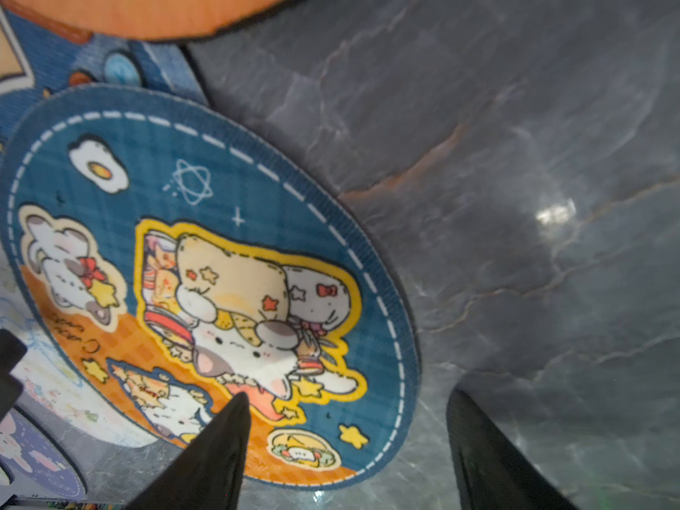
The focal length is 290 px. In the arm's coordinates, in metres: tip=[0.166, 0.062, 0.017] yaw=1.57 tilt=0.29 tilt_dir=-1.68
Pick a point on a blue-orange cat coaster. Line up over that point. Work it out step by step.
Blue-orange cat coaster: at (211, 273)
Where the gripper would land: (354, 391)
Error right in the image ≈ -0.049 m
Error up in the image ≈ 0.039 m
Image right, in the arm's axes = (cos(yaw), sin(yaw)) = (cos(1.57), sin(1.57)) = (0.001, 1.000)
Image up, in the arm's axes = (-sin(yaw), cos(yaw)) = (-1.000, 0.001)
Move = error right · image right + error up · image up = -0.049 · (0.001, 1.000) + 0.039 · (-1.000, 0.001) = (-0.039, -0.049) m
New position = tip + move = (0.166, 0.062) + (-0.039, -0.049) = (0.127, 0.013) m
Length of the move = √((-0.039)² + (-0.049)²) = 0.063 m
Lined up to begin with (within 0.02 m)? 0.063 ≥ 0.02, so no
